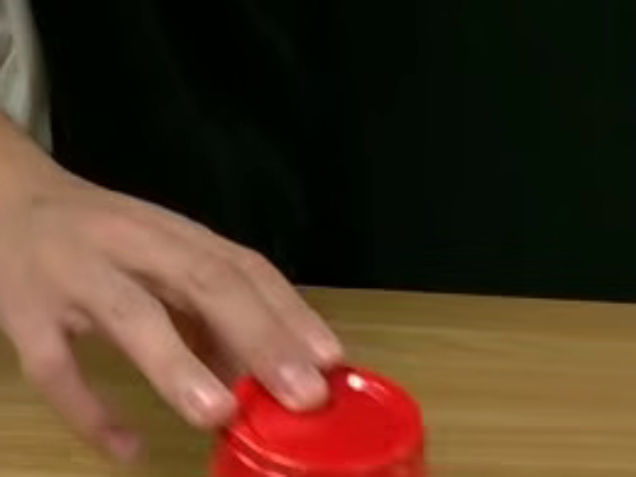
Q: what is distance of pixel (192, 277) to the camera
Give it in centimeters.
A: Pixel (192, 277) sits about 31.4 cm away.
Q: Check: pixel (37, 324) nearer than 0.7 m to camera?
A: yes
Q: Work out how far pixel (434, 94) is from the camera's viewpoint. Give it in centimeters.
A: Somewhere near 87.2 cm.
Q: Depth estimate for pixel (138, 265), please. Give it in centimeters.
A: 32.1 cm.
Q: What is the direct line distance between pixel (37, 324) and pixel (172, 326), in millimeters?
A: About 57 mm apart.
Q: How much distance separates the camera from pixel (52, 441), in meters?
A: The depth is 0.464 m.
